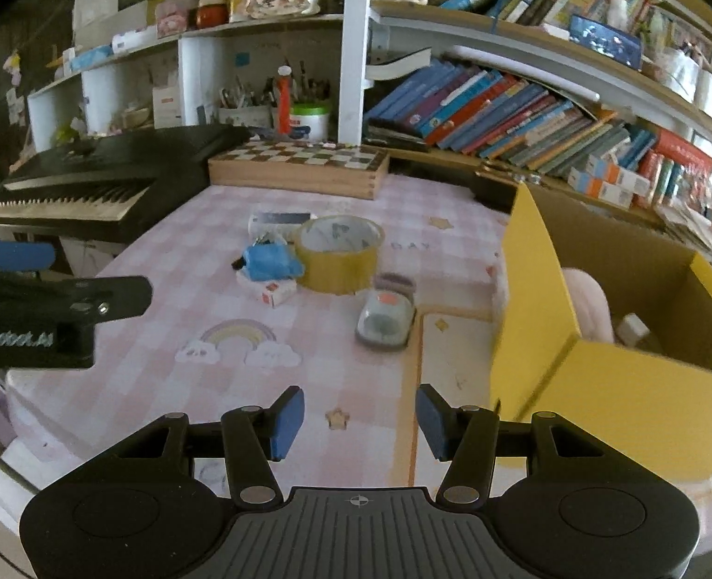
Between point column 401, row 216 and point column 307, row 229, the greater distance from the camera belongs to point column 401, row 216.
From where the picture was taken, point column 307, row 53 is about 0.74 m away.
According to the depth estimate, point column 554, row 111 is 0.54 m from the camera.
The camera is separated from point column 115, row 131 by 0.73 m.
